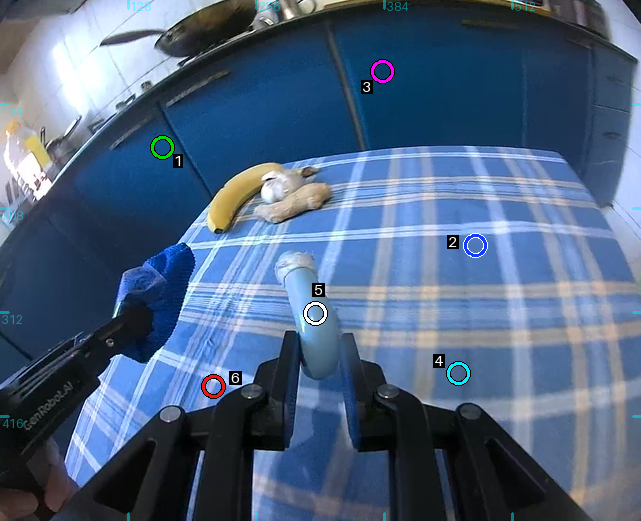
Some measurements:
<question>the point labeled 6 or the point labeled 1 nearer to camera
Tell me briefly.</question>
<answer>Closer: the point labeled 6</answer>
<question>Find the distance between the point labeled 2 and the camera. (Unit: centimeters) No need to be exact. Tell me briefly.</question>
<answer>Somewhere near 20cm.</answer>
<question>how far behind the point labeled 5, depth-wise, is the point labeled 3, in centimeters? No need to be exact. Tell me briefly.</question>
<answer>The point labeled 3 sits 32cm further back.</answer>
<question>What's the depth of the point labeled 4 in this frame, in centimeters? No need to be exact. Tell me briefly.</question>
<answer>Estimated at 14cm.</answer>
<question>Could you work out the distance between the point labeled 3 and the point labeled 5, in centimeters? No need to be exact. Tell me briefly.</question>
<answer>They're about 54cm apart.</answer>
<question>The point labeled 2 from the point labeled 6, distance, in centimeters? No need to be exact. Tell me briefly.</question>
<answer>Close to 24cm.</answer>
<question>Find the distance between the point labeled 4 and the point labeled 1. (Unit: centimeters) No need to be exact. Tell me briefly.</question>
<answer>Around 66cm, point to point.</answer>
